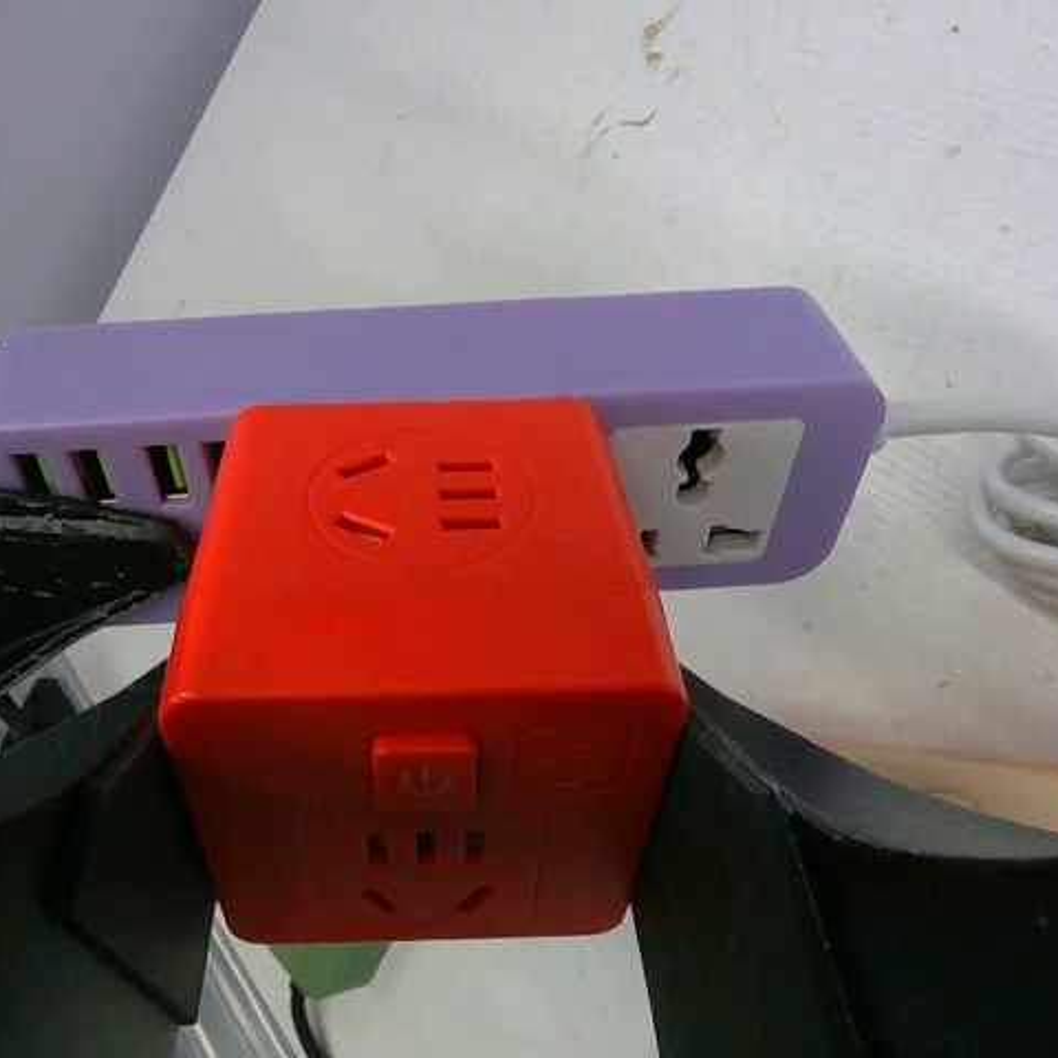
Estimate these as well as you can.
**What would you say the width of the red cube adapter located at 422,710 is? No need to be exact.**
The breadth of the red cube adapter located at 422,710 is about 56 mm.

**Which of these two is further from the camera: the red cube adapter located at 422,710, the purple power strip located at 109,413?**
When the red cube adapter located at 422,710 and the purple power strip located at 109,413 are compared by camera distance, the farther is the purple power strip.

